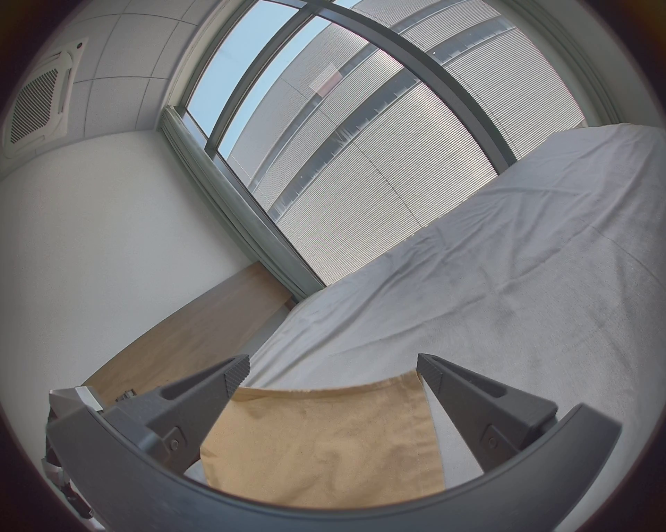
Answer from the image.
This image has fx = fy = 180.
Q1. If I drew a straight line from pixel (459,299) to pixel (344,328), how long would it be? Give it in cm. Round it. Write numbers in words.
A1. Thirty-two centimetres

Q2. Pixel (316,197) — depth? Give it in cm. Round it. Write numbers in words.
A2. One hundred fourteen centimetres

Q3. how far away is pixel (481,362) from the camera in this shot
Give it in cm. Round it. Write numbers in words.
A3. Sixteen centimetres

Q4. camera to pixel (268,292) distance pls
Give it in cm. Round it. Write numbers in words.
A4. One hundred twenty-seven centimetres

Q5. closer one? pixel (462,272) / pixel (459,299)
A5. Pixel (459,299)

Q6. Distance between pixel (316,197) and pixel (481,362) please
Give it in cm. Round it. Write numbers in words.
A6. One hundred seventeen centimetres

